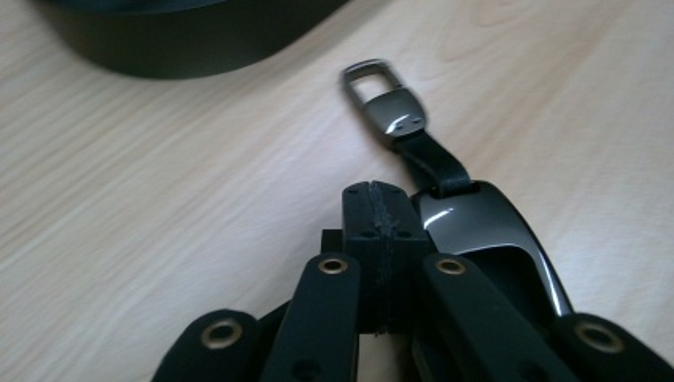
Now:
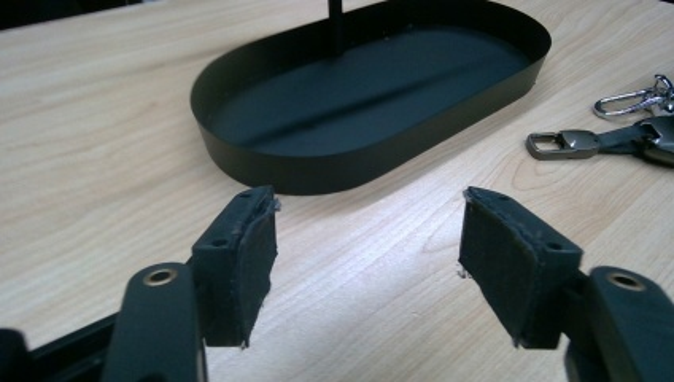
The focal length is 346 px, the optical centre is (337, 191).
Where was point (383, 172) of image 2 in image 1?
[309, 29]
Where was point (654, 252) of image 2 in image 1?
[643, 76]
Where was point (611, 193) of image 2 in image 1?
[591, 14]
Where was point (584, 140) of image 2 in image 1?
out of view
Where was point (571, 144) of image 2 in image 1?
out of view
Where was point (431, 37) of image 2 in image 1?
out of view
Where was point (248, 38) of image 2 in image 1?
out of view
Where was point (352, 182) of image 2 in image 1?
[267, 46]
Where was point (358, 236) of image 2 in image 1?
[286, 117]
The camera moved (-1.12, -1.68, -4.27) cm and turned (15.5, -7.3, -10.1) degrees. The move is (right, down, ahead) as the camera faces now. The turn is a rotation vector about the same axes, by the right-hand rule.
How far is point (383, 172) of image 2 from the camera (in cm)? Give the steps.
Match in image 1: (309, 29)
Lens distortion: small
Corrected for the turn = (309, 29) rotated by (-15.5, 7.3, 10.1) degrees = (372, 134)
Disparity in y = 134 − 172 = -38 px
Pixels from centre = 134 − 191 = -57 px
Depth = (focal length × move down − pixels from centre × move ahead) ÷ disparity = (346 × (-1.68) − (-57) × (-4.27)) ÷ (-38) = (-581.28 − 243.39) ÷ (-38) = -824.67 ÷ (-38) = 21.7 cm
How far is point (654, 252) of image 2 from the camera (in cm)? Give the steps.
Match in image 1: (643, 76)
Lens distortion: small
Corrected for the turn = (643, 76) rotated by (-15.5, 7.3, 10.1) degrees = (728, 229)
Disparity in x = 728 − 654 = 74 px
Pixels from centre = 728 − 337 = 391 px
Depth = (focal length × move right − pixels from centre × move ahead) ÷ disparity = (346 × (-1.12) − 391 × (-4.27)) ÷ 74 = (-387.52 − (-1669.57)) ÷ 74 = 1282.05 ÷ 74 = 17.3 cm
